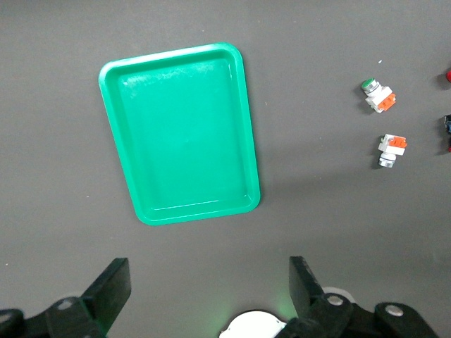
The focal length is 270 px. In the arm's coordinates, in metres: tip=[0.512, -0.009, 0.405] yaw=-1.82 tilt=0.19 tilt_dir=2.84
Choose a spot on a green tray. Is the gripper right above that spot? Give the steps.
Green tray: at (177, 105)
Where the gripper would land: (224, 148)
Offset right in the picture ~ -0.087 m
Offset up in the picture ~ 0.088 m
Picture right, in the arm's axes = (cos(yaw), sin(yaw)) = (cos(-1.82), sin(-1.82)) = (-0.247, -0.969)
Picture up, in the arm's axes = (-sin(yaw), cos(yaw)) = (0.969, -0.247)
Move = offset right * picture right + offset up * picture up = -0.087 * (-0.247, -0.969) + 0.088 * (0.969, -0.247) = (0.107, 0.063) m
New position = tip + move = (0.512, -0.009) + (0.107, 0.063) = (0.619, 0.054) m
Distance to move = sqrt(0.107**2 + 0.063**2) = 0.124 m
Lined up (within 0.02 m)? 0.124 >= 0.02, so no
